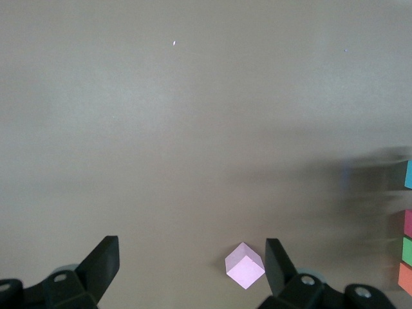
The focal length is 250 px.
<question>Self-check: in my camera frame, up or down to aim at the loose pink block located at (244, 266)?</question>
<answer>down</answer>
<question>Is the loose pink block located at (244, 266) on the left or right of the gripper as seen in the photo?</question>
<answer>right</answer>
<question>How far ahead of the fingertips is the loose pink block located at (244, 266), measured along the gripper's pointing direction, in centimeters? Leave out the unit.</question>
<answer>36.4</answer>
